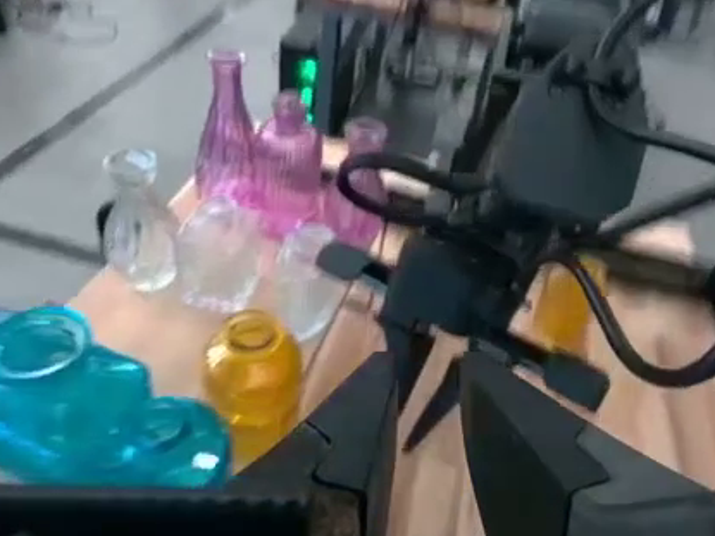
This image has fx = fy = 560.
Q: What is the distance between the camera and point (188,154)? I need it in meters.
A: 2.444 meters
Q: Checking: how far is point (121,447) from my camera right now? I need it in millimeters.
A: 264 millimeters
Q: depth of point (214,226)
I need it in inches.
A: 16.5 inches
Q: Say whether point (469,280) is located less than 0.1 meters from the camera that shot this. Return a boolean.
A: false
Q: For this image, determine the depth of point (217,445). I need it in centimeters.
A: 27.9 centimeters
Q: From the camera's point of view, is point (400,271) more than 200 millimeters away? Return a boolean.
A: true
